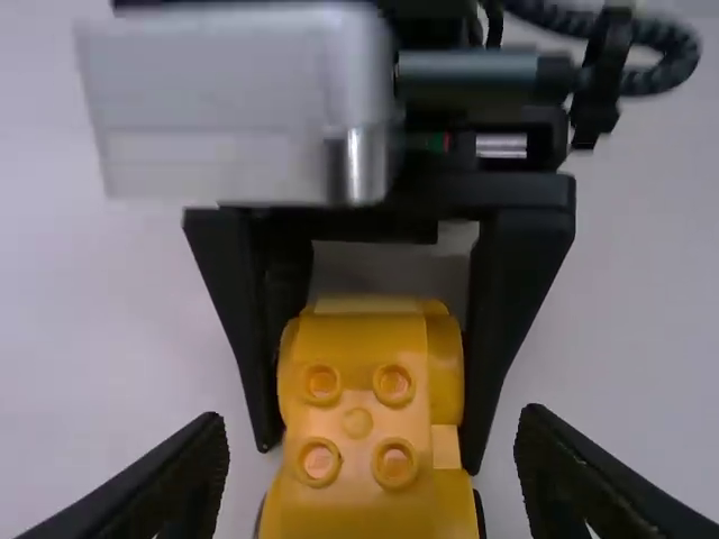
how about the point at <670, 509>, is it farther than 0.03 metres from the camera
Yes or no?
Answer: yes
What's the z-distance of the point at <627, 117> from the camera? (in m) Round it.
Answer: 0.21
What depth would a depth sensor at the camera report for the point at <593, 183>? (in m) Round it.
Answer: 0.19
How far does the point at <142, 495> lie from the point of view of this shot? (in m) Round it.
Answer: 0.06
